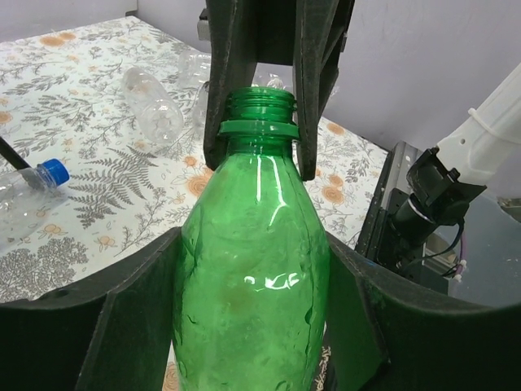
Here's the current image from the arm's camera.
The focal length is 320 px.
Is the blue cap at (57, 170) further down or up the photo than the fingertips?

up

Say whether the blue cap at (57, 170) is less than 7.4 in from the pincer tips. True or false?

false

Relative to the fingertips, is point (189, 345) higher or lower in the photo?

lower

